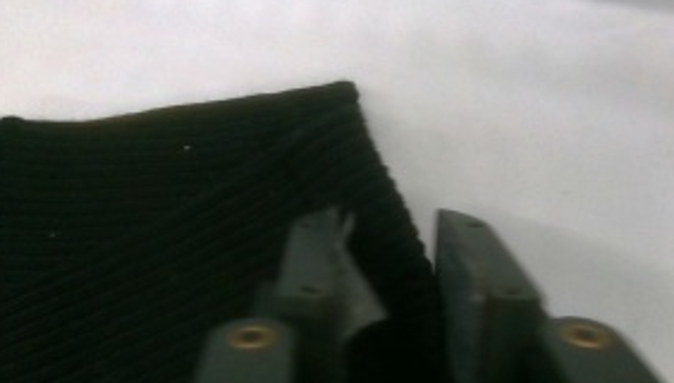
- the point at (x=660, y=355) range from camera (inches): 4.3
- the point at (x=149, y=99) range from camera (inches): 6.0
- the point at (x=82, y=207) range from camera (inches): 5.4
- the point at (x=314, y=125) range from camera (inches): 5.0
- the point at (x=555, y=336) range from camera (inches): 2.7
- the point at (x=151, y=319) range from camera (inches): 4.4
